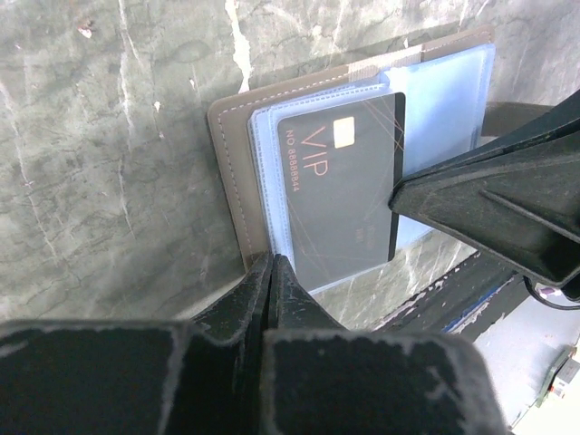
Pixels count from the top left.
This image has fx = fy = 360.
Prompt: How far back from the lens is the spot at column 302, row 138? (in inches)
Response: 5.1

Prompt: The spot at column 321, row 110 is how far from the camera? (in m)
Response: 0.129

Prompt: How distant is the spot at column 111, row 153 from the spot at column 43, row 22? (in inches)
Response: 1.4

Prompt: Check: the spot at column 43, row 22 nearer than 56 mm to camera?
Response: no

